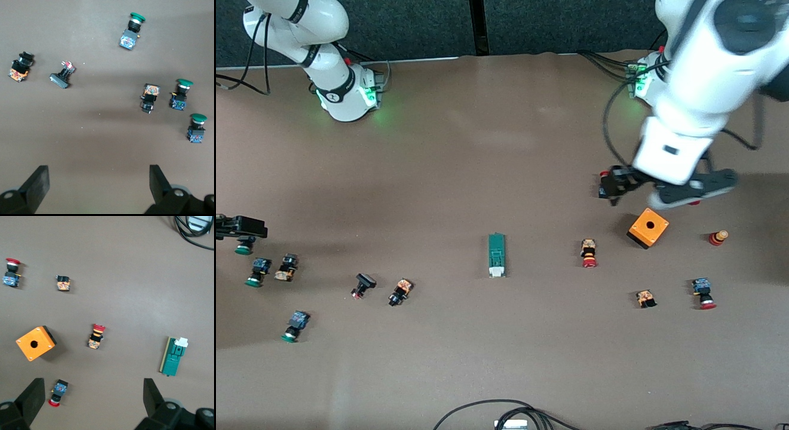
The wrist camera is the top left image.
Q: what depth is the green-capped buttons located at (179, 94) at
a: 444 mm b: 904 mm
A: a: 444 mm
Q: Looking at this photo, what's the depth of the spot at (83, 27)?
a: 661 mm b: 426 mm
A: b: 426 mm
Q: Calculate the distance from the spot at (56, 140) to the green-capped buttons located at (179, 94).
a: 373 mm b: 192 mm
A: a: 373 mm
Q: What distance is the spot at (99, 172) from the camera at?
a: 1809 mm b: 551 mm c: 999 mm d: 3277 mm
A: b: 551 mm
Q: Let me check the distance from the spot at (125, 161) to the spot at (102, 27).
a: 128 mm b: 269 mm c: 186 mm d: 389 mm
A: d: 389 mm
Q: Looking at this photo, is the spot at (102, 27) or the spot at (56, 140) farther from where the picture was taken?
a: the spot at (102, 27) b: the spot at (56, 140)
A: b: the spot at (56, 140)
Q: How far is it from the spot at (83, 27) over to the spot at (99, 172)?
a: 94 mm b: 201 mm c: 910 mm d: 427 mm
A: d: 427 mm
